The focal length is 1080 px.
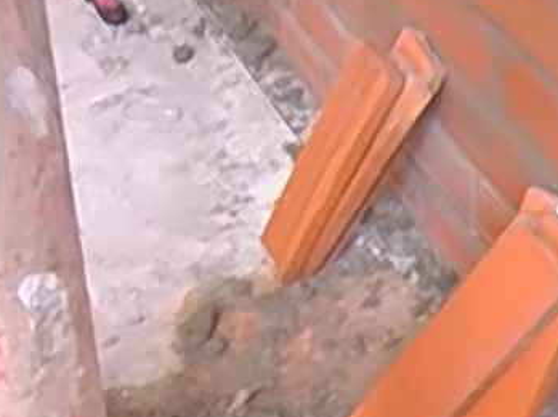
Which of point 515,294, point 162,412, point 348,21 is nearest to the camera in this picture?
point 515,294

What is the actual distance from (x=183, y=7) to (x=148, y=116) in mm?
238

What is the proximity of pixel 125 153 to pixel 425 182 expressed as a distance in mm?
351

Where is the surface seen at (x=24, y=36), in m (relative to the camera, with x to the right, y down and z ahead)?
(-0.061, -0.041, 0.272)

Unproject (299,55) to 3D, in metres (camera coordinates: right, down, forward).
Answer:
(0.025, -0.180, 1.292)

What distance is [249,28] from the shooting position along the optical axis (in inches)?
54.99

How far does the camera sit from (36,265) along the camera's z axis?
0.30m

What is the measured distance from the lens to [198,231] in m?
1.08

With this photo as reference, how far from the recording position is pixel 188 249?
3.420 feet

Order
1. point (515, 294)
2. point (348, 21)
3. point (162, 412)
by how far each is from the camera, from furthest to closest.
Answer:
point (348, 21) > point (162, 412) > point (515, 294)

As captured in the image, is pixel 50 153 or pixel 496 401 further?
pixel 496 401

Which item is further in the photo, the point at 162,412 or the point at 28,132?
the point at 162,412

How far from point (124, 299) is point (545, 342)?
429 mm

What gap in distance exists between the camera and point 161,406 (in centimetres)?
87.4

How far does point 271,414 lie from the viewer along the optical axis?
857 millimetres

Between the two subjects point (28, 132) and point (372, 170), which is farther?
point (372, 170)

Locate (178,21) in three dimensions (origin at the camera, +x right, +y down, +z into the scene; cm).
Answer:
(-12.7, -23.8, 143.0)

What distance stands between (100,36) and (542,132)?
735mm

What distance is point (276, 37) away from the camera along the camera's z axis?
132.8cm

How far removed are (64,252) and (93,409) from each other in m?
0.06

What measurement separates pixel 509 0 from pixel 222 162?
17.90 inches

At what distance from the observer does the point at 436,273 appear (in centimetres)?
99.8

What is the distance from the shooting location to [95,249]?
1.05 metres
